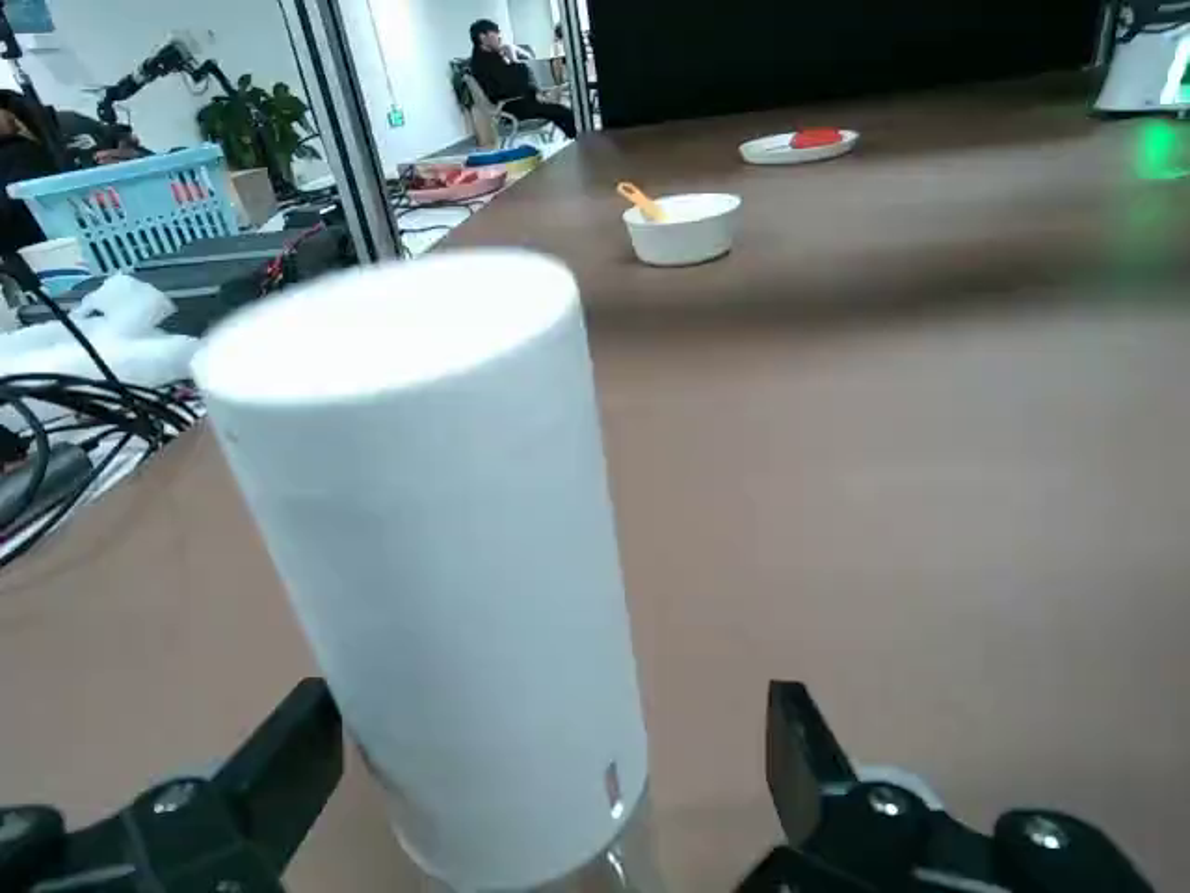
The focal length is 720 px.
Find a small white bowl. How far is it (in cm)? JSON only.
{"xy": [696, 231], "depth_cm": 69.4}
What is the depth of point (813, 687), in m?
0.257
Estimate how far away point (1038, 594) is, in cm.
27.8
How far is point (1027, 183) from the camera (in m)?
0.796
